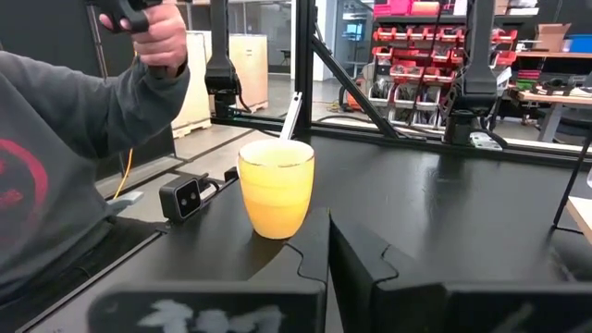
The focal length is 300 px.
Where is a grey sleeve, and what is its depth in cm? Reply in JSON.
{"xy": [105, 115], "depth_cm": 53.4}
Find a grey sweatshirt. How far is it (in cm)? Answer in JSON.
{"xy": [77, 118], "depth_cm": 52.0}
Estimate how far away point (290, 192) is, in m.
0.324
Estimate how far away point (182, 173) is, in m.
2.500
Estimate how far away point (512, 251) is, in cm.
34.9
